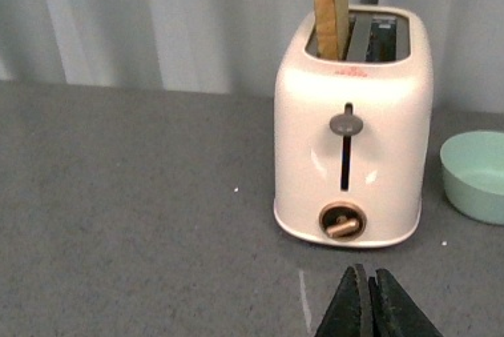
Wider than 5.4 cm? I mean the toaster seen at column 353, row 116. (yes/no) yes
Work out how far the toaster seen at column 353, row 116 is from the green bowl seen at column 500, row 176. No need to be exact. around 27 cm
